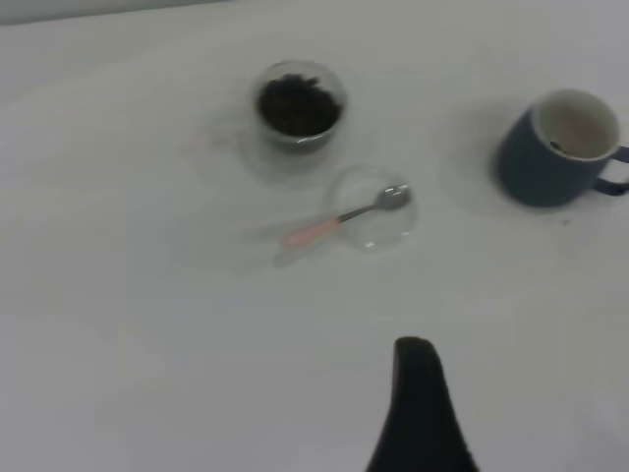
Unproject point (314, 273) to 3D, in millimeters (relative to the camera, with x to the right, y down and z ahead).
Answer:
(-6, 28, 541)

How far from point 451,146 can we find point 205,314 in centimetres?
29.4

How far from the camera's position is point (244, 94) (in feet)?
2.033

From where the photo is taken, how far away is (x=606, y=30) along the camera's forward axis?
2.273 feet

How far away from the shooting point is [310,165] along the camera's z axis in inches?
23.14

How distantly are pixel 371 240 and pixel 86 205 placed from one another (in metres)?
0.263

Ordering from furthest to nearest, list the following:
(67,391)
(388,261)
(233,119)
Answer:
(233,119), (388,261), (67,391)

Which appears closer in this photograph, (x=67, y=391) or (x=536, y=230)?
(x=67, y=391)

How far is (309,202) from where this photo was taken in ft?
1.873

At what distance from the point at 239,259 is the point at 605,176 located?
0.370 m

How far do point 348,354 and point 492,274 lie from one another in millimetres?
154

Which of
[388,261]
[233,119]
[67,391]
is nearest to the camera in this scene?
[67,391]

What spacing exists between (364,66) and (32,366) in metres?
0.429

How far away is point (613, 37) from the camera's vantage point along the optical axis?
68.9cm

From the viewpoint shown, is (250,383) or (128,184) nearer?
(250,383)

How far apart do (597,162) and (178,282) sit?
37.2 centimetres

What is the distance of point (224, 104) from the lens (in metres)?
0.612

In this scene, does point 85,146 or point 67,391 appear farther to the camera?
point 85,146

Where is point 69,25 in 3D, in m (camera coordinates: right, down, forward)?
(-0.264, -0.229, 0.638)

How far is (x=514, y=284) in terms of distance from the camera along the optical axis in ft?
1.806

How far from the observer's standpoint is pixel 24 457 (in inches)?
18.09

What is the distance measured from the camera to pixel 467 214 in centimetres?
57.6

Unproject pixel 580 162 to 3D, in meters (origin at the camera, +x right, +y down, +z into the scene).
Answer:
(0.216, -0.067, 0.508)
